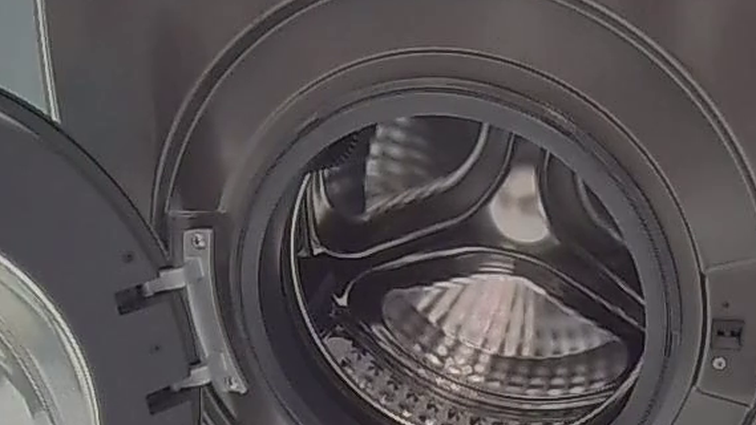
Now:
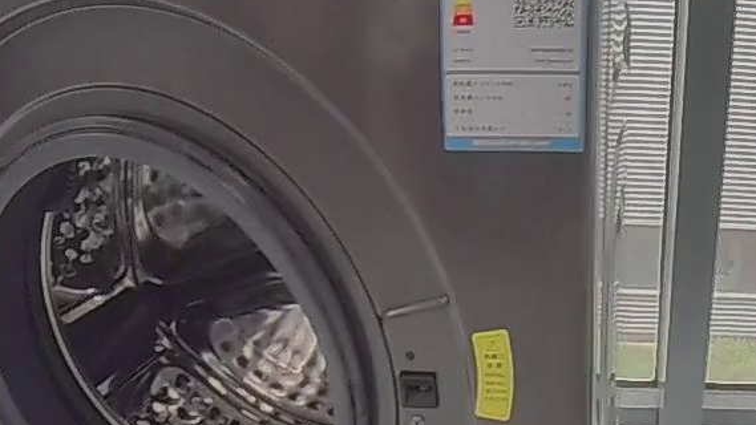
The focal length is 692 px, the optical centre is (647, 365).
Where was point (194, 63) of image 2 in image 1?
[566, 41]
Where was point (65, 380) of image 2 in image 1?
[305, 339]
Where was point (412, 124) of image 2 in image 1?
out of view
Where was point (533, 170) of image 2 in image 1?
out of view
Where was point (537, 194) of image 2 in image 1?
out of view
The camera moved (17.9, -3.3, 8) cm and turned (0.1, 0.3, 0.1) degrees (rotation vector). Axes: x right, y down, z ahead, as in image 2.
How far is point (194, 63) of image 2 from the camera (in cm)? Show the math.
Match in image 1: (566, 41)
Lens distortion: too large to triangulate
Depth by eye ≈ 29.4 cm
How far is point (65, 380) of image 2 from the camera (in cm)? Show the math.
Match in image 1: (305, 339)
Lens distortion: too large to triangulate
Depth by eye ≈ 45.5 cm
